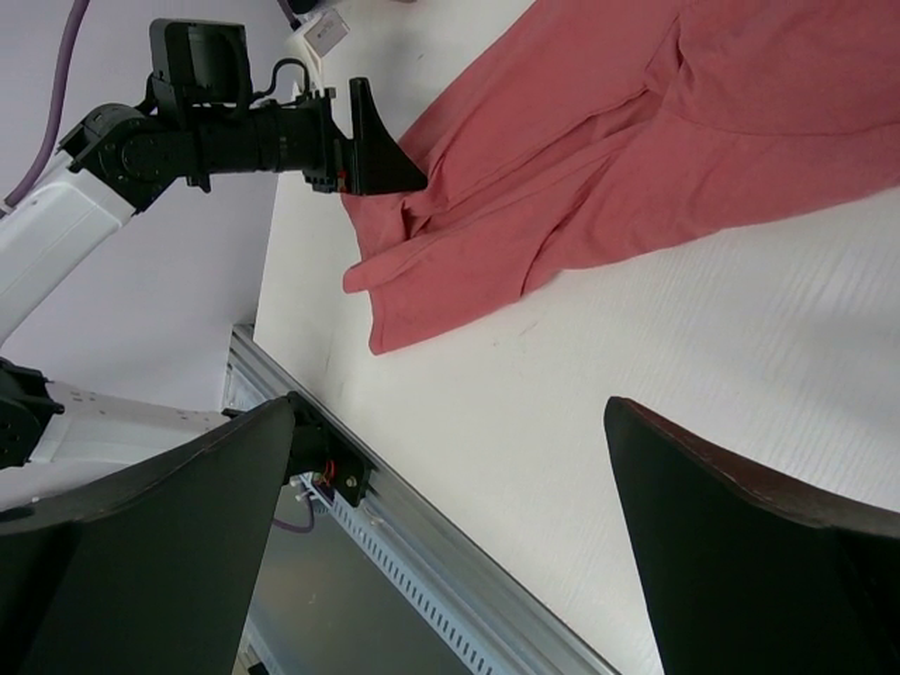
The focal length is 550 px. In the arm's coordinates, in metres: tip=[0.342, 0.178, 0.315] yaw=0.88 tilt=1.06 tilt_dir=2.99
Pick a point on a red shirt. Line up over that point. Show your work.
Red shirt: at (633, 155)
Going straight down, the gripper lands at: (763, 349)
Error right in the image ≈ -0.089 m
Error up in the image ≈ 0.148 m
Image right, in the arm's axes = (cos(yaw), sin(yaw)) = (cos(0.88), sin(0.88)) = (0.637, 0.771)
Image up, in the arm's axes = (-sin(yaw), cos(yaw)) = (-0.771, 0.637)
Move = error right × image right + error up × image up = -0.089 × (0.637, 0.771) + 0.148 × (-0.771, 0.637) = (-0.171, 0.026) m
New position = tip + move = (0.342, 0.178) + (-0.171, 0.026) = (0.171, 0.204) m
Distance to move = √((-0.171)² + 0.026²) = 0.173 m
Lined up before the move (within 0.02 m)? 0.173 ≥ 0.02, so no
